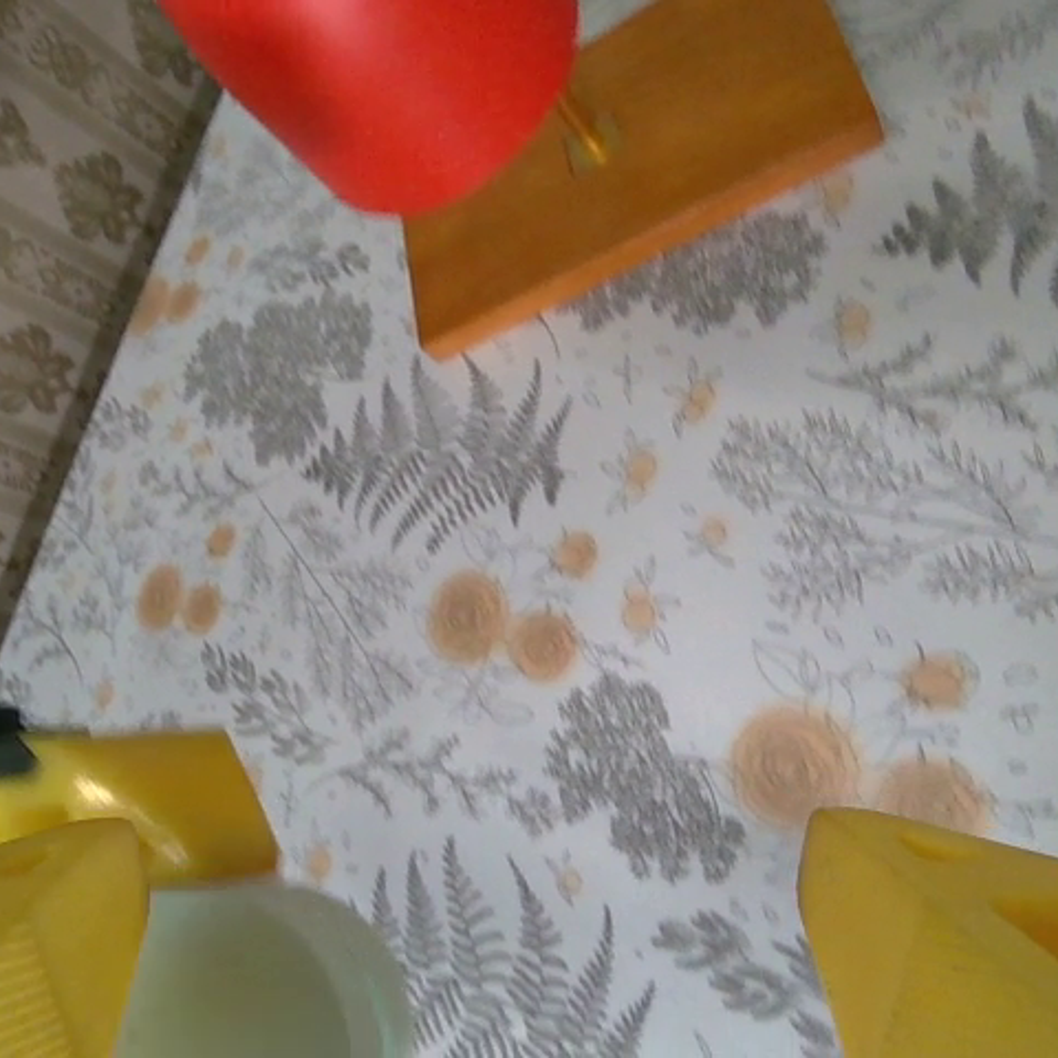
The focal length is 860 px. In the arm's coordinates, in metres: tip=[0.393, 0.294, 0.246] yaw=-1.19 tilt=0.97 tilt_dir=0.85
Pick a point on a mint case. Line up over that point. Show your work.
Mint case: pixel (263, 975)
Spot straight below the gripper: (869, 864)
Offset right in the image ~ -0.029 m
Offset up in the image ~ -0.012 m
Image right, in the arm's axes = (cos(yaw), sin(yaw)) = (cos(-1.19), sin(-1.19)) = (0.372, -0.928)
Image up, in the arm's axes = (-sin(yaw), cos(yaw)) = (0.928, 0.372)
Move = offset right * image right + offset up * image up = -0.029 * (0.372, -0.928) + (-0.012) * (0.928, 0.372) = (-0.022, 0.022) m
New position = tip + move = (0.393, 0.294) + (-0.022, 0.022) = (0.371, 0.316) m
Length of the move = sqrt((-0.022)**2 + 0.022**2) = 0.031 m
Lined up before moving (within 0.02 m)? 0.031 >= 0.02, so no
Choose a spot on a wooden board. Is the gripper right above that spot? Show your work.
Wooden board: pixel (633, 166)
Spot straight below the gripper: (869, 864)
Offset right in the image ~ -0.040 m
Offset up in the image ~ 0.284 m
Image right, in the arm's axes = (cos(yaw), sin(yaw)) = (cos(-1.19), sin(-1.19)) = (0.372, -0.928)
Image up, in the arm's axes = (-sin(yaw), cos(yaw)) = (0.928, 0.372)
Move = offset right * image right + offset up * image up = -0.040 * (0.372, -0.928) + 0.284 * (0.928, 0.372) = (0.249, 0.143) m
New position = tip + move = (0.393, 0.294) + (0.249, 0.143) = (0.642, 0.437) m
Length of the move = sqrt(0.249**2 + 0.143**2) = 0.287 m
Lined up (within 0.02 m)? 0.287 >= 0.02, so no
